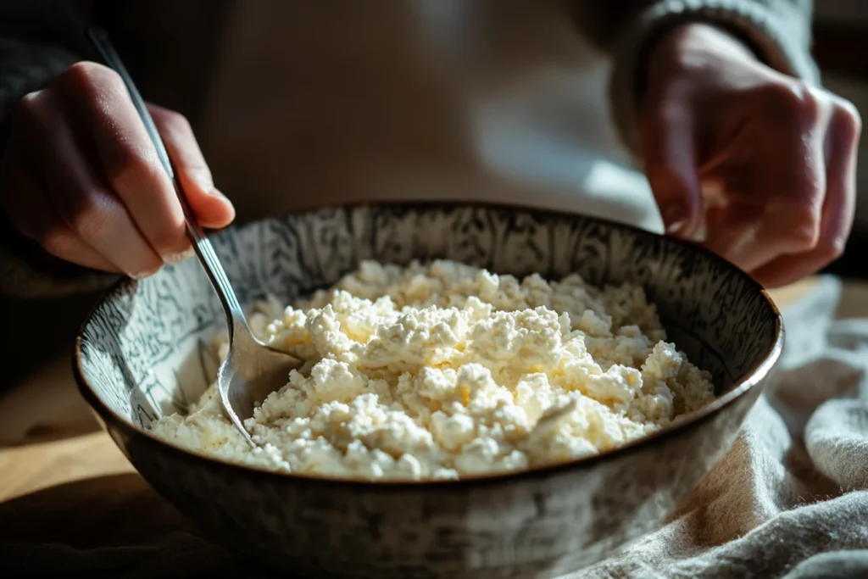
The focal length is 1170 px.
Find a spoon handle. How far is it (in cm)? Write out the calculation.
Location: (179, 190)
Edge pixels: (96, 26), (244, 325)
Size in pixels = sqrt((244 - 96)^2 + (325 - 26)^2) = 334 px
True size ≈ 11.7 cm
Depth = focal length * true size / size in pixels = 1170 * 11.7 / 334 = 41.0 cm
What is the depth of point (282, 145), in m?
0.58
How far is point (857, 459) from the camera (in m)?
0.40
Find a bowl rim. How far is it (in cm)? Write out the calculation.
Location: (468, 481)
Edge pixels: (87, 403), (781, 346)
Size in pixels = sqrt((781 - 87)^2 + (403 - 346)^2) = 696 px
True size ≈ 19.3 cm
Depth = focal length * true size / size in pixels = 1170 * 19.3 / 696 = 32.4 cm
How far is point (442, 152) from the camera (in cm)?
59.2
